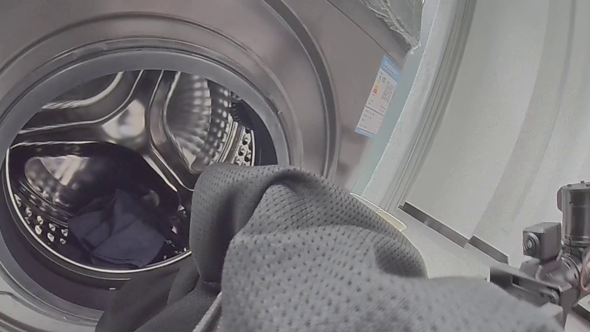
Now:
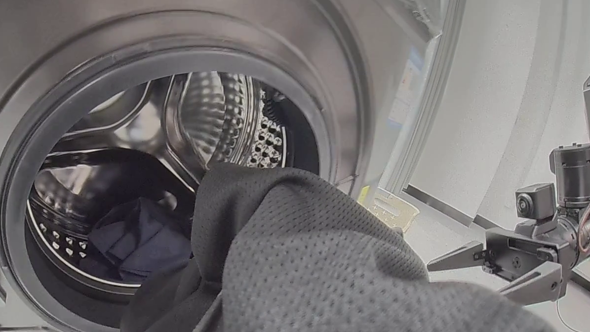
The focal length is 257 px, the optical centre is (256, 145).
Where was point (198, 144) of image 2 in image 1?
[184, 145]
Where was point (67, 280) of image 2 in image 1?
[41, 259]
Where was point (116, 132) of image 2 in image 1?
[103, 126]
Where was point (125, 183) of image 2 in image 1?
[109, 176]
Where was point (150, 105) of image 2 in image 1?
[137, 103]
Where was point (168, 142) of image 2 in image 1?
[152, 140]
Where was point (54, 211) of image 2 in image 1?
[41, 198]
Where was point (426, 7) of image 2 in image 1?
[400, 16]
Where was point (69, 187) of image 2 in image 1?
[58, 178]
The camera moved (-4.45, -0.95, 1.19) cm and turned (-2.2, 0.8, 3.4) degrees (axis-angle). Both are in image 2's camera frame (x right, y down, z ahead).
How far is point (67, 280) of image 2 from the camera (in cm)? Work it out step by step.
Match in image 1: (41, 259)
Lens distortion: too large to triangulate
Estimated depth ≈ 20.2 cm
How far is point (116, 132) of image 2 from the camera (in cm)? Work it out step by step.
Match in image 1: (103, 126)
Lens distortion: too large to triangulate
Estimated depth ≈ 40.2 cm
